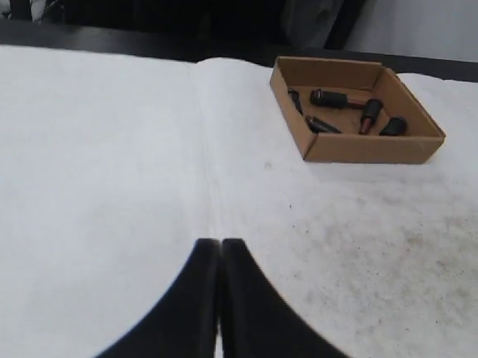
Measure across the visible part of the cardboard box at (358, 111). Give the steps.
Physical size ≈ 17.3 cm
Endpoints: (281, 108), (429, 115)
Size in the image = √((429 − 281)² + (115 − 108)²) = 148 px
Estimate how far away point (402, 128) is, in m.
0.498
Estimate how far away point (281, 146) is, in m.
0.454
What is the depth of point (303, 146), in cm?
44.2
